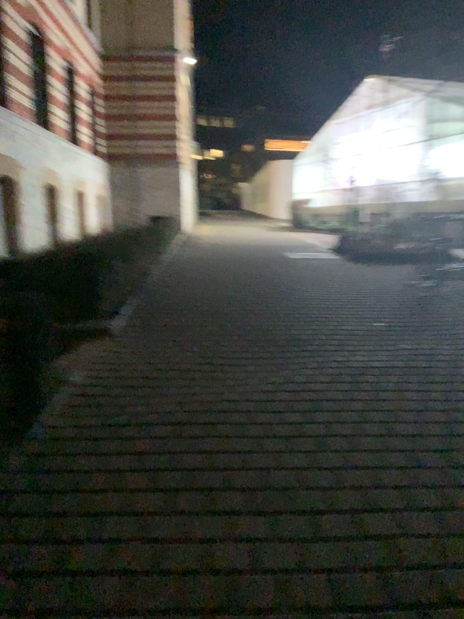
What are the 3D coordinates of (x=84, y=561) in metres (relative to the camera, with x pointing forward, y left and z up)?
(2.11, 0.60, -1.06)

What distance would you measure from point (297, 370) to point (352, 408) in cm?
92

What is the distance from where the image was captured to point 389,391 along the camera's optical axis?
403 centimetres

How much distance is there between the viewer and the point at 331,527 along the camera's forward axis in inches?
92.6

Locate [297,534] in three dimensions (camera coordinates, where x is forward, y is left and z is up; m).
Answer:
(2.30, -0.30, -1.03)

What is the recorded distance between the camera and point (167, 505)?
2.50 meters

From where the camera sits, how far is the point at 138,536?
2.26m

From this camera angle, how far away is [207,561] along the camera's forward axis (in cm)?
212

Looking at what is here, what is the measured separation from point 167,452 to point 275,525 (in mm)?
895

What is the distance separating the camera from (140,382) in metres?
4.24

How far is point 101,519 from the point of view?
93.5 inches

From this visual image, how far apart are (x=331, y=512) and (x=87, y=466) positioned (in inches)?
52.6

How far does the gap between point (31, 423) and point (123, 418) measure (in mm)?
590

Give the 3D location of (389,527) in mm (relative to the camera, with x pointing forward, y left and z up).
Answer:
(2355, -723, -1026)

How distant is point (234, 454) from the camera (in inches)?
119

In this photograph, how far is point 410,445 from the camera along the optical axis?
10.3ft
